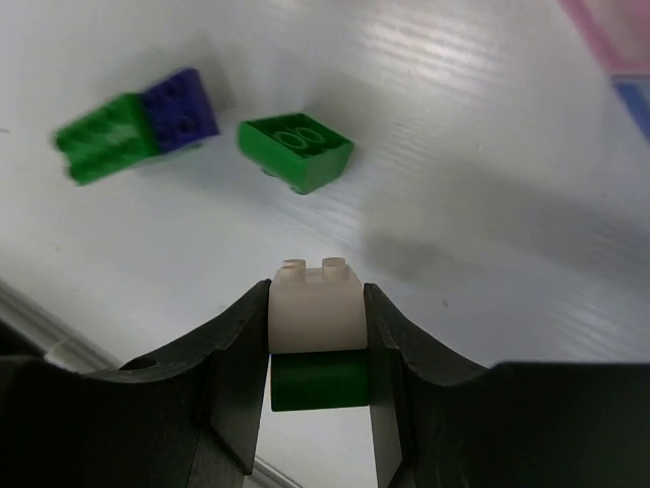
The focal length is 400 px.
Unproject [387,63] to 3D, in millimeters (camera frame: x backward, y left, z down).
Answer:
(-170, -23, -76)

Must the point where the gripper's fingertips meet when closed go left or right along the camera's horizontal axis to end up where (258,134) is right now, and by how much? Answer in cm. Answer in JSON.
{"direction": "left", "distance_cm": 2.3}

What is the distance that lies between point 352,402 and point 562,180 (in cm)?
11.7

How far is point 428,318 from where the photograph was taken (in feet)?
0.66

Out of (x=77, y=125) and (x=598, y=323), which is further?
(x=77, y=125)

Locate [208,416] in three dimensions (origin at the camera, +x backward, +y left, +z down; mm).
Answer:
(-71, 23, 32)

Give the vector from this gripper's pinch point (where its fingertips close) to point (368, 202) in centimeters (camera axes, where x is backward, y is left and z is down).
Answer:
(-4.6, -2.3, -3.8)

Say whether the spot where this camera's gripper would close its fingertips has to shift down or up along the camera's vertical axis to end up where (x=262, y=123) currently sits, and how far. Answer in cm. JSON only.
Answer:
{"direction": "up", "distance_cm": 6.7}

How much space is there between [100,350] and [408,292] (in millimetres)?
301

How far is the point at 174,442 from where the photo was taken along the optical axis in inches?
2.39

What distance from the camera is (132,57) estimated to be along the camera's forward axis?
0.23 meters

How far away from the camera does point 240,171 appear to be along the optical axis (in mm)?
222

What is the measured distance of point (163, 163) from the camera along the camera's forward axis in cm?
24.5

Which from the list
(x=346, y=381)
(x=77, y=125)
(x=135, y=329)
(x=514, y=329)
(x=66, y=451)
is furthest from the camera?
(x=135, y=329)

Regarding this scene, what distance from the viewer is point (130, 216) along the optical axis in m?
0.28

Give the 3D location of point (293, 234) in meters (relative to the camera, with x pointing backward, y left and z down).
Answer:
(-0.221, 0.023, -0.004)

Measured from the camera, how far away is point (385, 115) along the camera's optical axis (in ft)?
0.58

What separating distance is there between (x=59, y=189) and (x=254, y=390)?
0.28 metres

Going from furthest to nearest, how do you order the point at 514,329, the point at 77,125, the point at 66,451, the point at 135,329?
the point at 135,329 > the point at 77,125 > the point at 514,329 > the point at 66,451

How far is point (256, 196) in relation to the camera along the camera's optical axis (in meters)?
0.22

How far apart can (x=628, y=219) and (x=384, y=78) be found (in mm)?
112

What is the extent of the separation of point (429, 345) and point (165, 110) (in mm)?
171

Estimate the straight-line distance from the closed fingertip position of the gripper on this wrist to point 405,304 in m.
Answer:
0.07

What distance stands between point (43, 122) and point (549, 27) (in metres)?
0.32

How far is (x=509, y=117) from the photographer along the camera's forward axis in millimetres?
157

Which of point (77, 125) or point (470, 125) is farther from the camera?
point (77, 125)

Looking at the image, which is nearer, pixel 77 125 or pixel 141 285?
pixel 77 125
